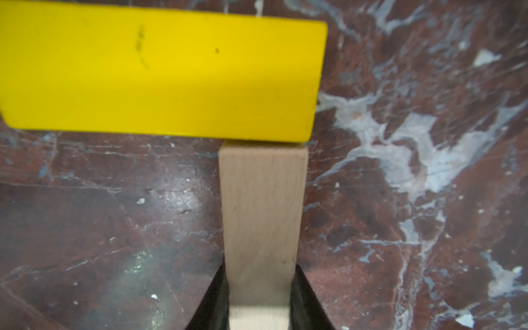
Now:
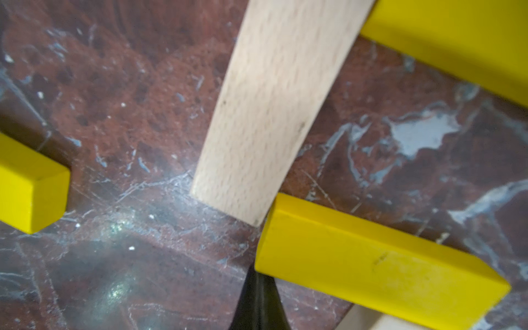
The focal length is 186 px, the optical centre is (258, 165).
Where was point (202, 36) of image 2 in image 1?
out of view
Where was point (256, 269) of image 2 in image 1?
moved
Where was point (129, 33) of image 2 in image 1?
out of view
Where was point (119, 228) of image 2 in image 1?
out of view
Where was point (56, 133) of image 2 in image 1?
out of view
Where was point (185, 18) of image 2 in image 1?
out of view
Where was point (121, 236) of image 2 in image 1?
out of view
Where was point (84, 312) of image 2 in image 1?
out of view
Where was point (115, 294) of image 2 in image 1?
out of view
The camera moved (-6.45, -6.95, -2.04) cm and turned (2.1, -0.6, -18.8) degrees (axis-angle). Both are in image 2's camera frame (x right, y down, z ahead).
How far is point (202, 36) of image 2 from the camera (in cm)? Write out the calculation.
Match in image 1: out of view, so can't triangulate
Depth by eye ~ 6.5 cm
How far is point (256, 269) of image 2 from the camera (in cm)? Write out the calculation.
Match in image 1: it moved, so can't triangulate
Depth by eye ~ 7.7 cm
